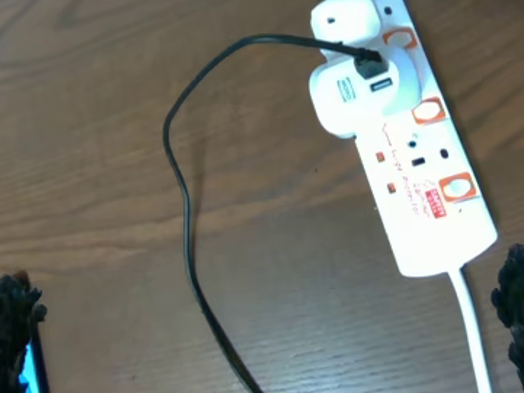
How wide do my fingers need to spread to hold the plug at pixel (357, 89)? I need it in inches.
About 1.7 inches
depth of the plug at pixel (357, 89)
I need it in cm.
About 30.4 centimetres
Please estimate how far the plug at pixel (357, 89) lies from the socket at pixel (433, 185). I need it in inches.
About 3.2 inches
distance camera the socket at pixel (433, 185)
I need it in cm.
About 30.9 centimetres
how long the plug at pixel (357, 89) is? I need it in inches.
About 2.7 inches
